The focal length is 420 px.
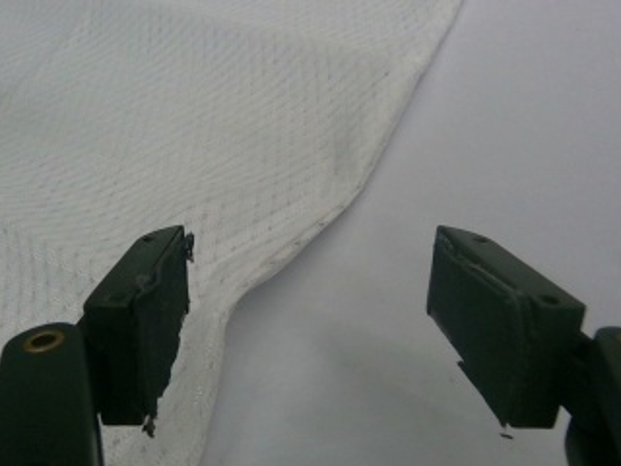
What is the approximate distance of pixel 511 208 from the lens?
17.5cm

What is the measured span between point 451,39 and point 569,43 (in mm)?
58

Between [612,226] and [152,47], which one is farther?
[152,47]

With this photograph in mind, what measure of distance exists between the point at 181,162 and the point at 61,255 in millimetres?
64

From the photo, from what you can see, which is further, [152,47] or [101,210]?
[152,47]

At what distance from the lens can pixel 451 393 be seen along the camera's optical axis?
0.140m

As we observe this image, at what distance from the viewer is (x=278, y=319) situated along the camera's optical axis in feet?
0.498

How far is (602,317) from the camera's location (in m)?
0.154

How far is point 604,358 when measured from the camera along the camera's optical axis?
6.4 cm

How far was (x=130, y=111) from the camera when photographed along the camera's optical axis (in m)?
0.202

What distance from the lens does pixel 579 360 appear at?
0.228 feet

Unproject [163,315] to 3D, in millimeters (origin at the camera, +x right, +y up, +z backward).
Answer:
(-29, -16, -80)

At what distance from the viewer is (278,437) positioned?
13.0 centimetres

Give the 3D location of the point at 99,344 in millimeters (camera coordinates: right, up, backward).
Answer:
(-35, -18, -67)

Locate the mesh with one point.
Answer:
(55, 146)

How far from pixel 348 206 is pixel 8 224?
140mm

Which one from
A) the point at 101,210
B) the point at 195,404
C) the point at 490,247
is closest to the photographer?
the point at 490,247

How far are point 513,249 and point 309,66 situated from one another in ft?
0.423
